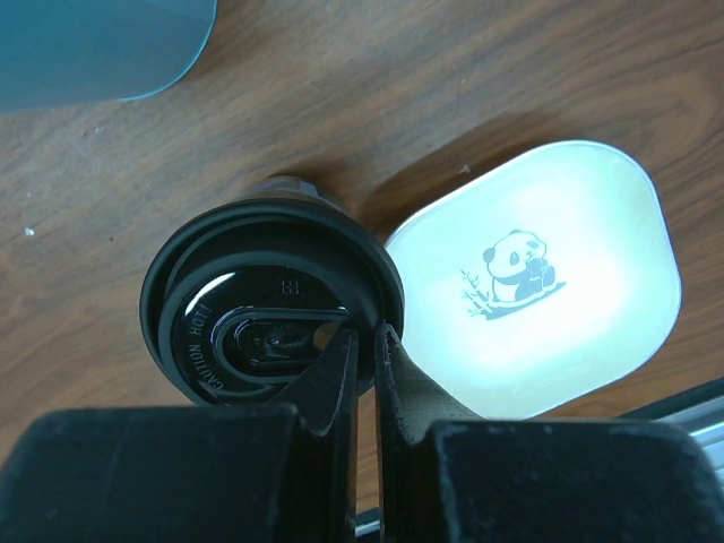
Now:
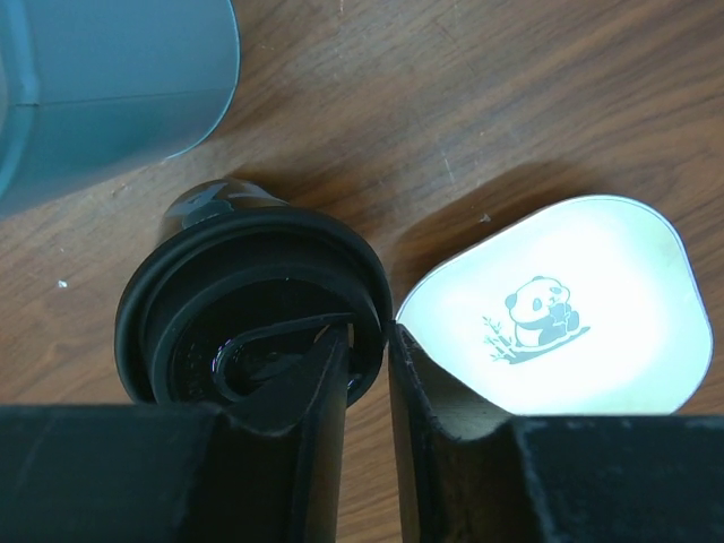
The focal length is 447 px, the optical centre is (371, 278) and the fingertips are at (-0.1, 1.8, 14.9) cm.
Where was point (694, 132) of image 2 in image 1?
[668, 87]
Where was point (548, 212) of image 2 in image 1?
[527, 155]
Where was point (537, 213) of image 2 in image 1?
[517, 157]
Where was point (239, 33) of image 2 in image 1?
out of view
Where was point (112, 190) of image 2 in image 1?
[82, 131]
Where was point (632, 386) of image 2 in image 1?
[603, 340]
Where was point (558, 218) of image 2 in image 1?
[537, 165]
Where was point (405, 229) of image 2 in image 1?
[385, 178]
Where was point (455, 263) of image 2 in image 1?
[433, 212]
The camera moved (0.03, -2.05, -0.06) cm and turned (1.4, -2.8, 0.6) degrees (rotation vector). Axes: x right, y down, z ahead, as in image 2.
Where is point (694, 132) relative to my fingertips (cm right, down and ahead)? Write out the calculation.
In image 1: (668, 87)
Lens distortion: small
With the camera's turn undone = (668, 87) rotated by (-1.4, 2.8, -0.6) degrees = (695, 90)
Shift in y = 90 − 132 = -42 px
Pixels from centre = 90 − 278 = -188 px
Depth = (focal length × move down − pixels from centre × move ahead) ÷ shift = (447 × (-2.05) − (-188) × (-0.06)) ÷ (-42) = (-916.35 − 11.28) ÷ (-42) = -927.63 ÷ (-42) = 22.1 cm
Right of the camera ≈ 16.2 cm
Down from the camera ≈ -7.3 cm
From the fingertips = (right, down, depth) − fingertips = (16.2, -7.3, 22.1) − (-0.1, 1.8, 14.9) = (16.3, -9.1, 7.2) cm
Between the fingers? no
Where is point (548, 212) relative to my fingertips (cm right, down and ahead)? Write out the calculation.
In image 1: (527, 155)
Lens distortion: small
With the camera's turn undone = (527, 155) rotated by (-1.4, 2.8, -0.6) degrees = (550, 163)
Shift in y = 163 − 212 = -49 px
Pixels from centre = 163 − 278 = -115 px
Depth = (focal length × move down − pixels from centre × move ahead) ÷ shift = (447 × (-2.05) − (-115) × (-0.06)) ÷ (-49) = (-916.35 − 6.9) ÷ (-49) = -923.25 ÷ (-49) = 18.8 cm
Right of the camera = (x − centre x) × depth ÷ focal length = (548 − 371) × 18.8 ÷ 447 = 7.4 cm
Down from the camera = (y − centre y) × depth ÷ focal length = (212 − 278) × 18.8 ÷ 447 = -2.8 cm
From the fingertips = (right, down, depth) − fingertips = (7.4, -2.8, 18.8) − (-0.1, 1.8, 14.9) = (7.5, -4.6, 3.9) cm
Between the fingers? no
